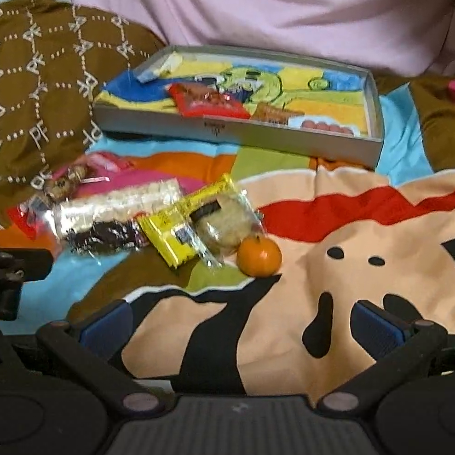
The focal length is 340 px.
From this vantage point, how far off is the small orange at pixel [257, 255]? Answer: 27.4 cm
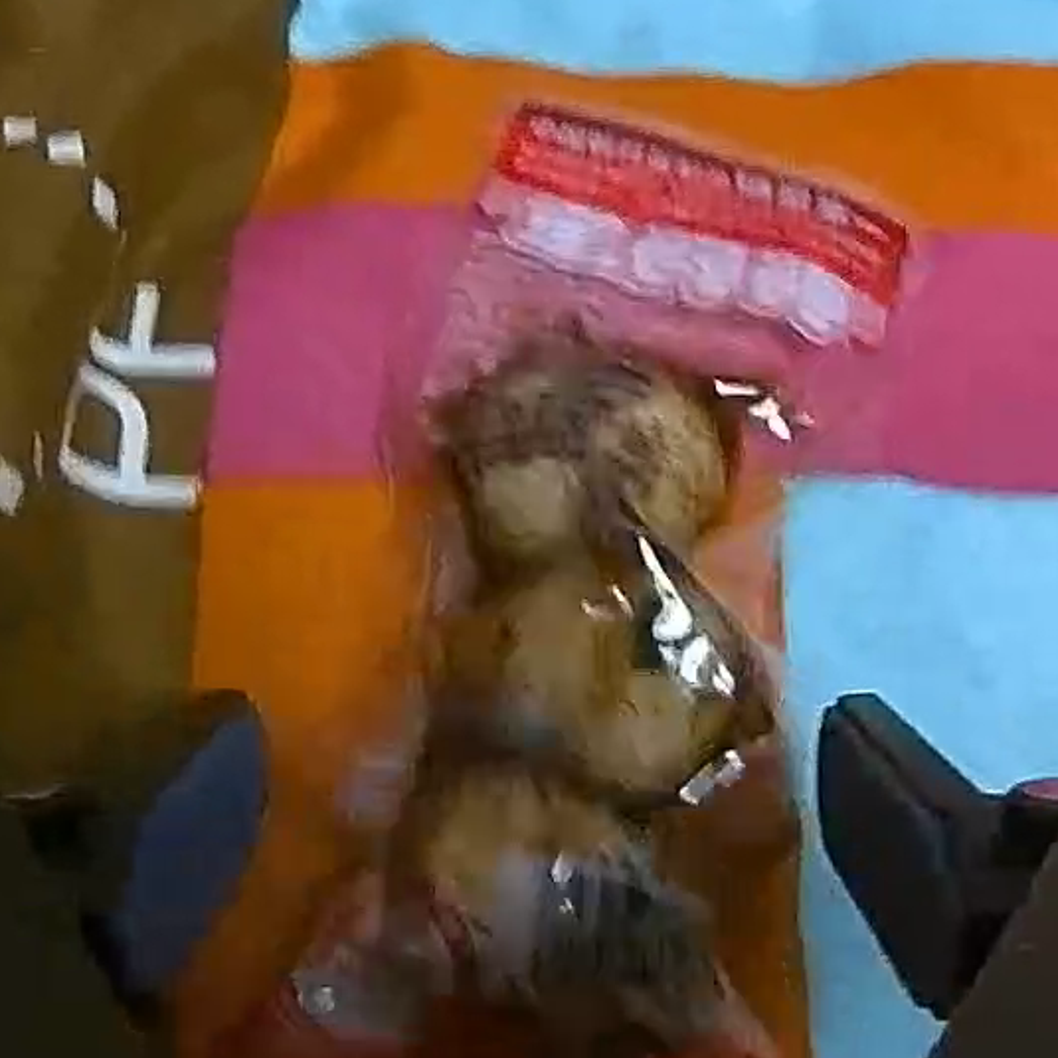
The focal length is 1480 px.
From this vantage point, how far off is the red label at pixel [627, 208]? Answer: 20.0 cm
